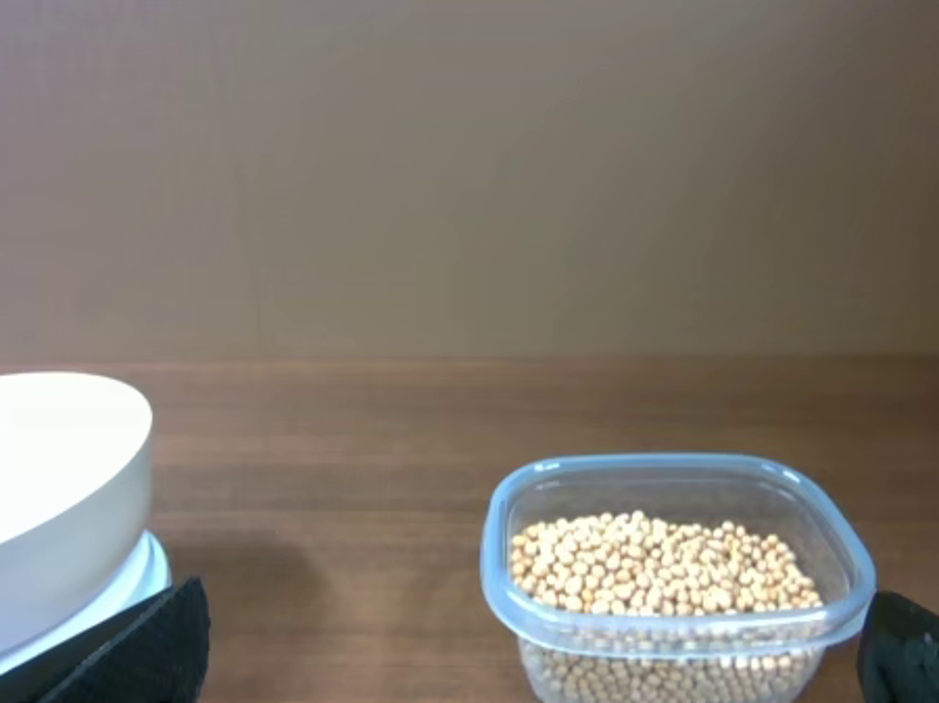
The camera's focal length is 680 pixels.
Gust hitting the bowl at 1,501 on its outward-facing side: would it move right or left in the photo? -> Right.
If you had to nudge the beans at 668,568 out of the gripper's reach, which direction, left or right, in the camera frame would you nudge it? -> Right.
